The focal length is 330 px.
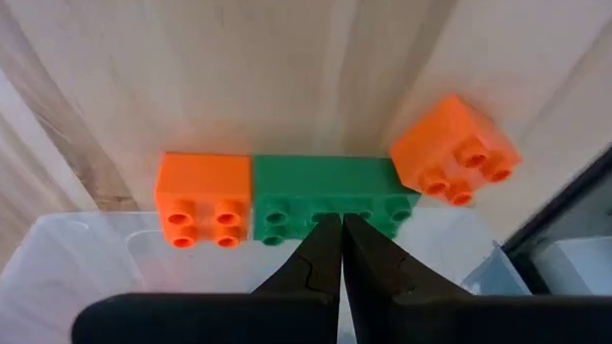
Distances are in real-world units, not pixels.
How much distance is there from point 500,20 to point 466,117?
2.9 centimetres

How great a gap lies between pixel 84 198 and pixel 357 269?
0.117m

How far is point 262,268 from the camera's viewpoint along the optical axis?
20.2cm

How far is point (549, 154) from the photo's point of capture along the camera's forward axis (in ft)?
0.477

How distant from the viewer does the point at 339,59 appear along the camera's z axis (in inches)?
3.84

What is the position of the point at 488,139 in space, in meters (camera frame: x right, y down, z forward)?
(0.057, -0.010, 0.100)

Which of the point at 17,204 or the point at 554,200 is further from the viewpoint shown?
the point at 554,200

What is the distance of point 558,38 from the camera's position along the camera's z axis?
0.326 feet

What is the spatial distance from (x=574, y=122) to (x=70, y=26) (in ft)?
0.581

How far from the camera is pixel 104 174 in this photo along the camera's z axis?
12.4cm

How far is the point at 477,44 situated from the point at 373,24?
0.035 meters

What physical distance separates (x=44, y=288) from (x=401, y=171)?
8.33 inches

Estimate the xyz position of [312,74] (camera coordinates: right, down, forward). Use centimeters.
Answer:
(0.2, -3.0, 10.0)

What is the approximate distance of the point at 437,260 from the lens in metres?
0.225

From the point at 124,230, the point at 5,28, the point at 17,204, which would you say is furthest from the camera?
the point at 124,230

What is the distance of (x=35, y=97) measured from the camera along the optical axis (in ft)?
0.315

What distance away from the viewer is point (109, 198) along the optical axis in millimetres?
135

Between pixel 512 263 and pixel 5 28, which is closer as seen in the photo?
pixel 5 28

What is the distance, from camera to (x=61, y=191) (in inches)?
5.07

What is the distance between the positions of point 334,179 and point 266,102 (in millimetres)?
37

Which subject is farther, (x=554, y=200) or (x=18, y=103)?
(x=554, y=200)

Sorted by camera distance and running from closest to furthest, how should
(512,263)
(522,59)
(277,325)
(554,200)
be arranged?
(277,325), (522,59), (554,200), (512,263)

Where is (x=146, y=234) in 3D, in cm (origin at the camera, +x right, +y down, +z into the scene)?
(-7.7, 3.1, 15.9)
